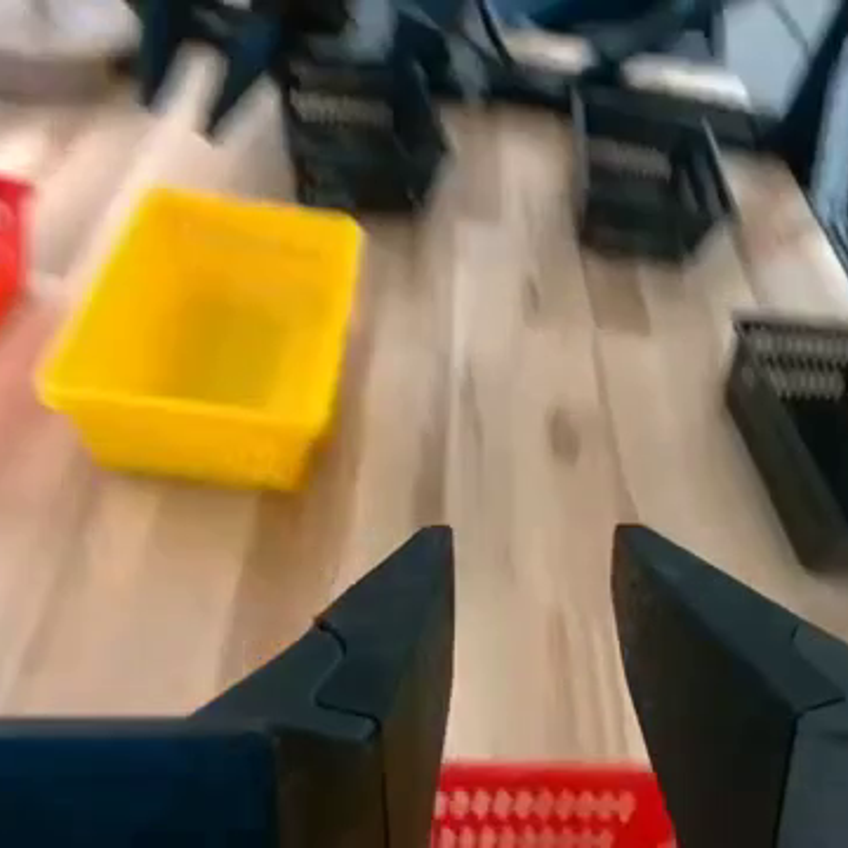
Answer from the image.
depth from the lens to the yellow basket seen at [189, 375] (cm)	39.6
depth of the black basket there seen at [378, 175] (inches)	20.4
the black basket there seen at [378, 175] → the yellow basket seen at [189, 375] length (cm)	20.8
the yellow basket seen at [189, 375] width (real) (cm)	11.4
